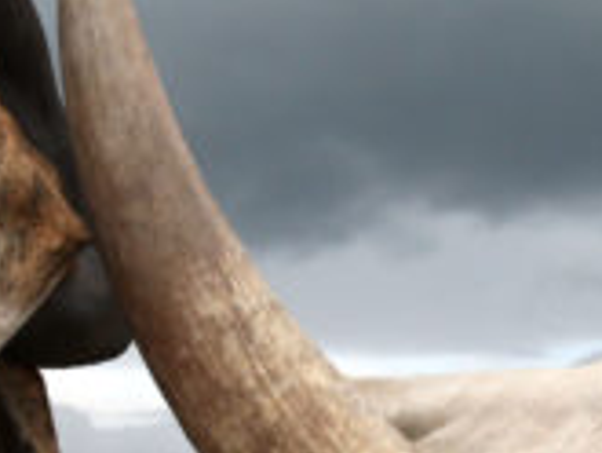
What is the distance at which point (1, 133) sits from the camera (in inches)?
129

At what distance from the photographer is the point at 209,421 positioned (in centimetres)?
304

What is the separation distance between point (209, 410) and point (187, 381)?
5 centimetres

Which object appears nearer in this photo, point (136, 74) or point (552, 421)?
point (136, 74)

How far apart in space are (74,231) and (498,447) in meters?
1.97

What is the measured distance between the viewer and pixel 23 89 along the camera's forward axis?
11.9ft

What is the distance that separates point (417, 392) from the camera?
18.8 ft

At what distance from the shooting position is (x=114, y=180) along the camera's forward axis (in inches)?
121

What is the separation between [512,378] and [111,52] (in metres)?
2.60

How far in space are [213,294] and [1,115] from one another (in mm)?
505

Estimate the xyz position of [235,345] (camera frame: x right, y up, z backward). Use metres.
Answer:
(-0.09, -0.17, -3.03)

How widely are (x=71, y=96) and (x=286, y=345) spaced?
19.4 inches

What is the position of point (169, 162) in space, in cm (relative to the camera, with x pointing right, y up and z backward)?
(-19, 9, -308)

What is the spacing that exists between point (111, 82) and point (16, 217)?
28 centimetres

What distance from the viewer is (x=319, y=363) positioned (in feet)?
10.0

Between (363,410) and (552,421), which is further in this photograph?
(552,421)

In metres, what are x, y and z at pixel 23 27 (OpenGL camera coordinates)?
(-0.47, 0.34, -3.59)

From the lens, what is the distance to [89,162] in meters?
3.11

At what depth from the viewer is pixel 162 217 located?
306cm

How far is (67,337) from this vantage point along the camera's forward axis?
3.36 meters
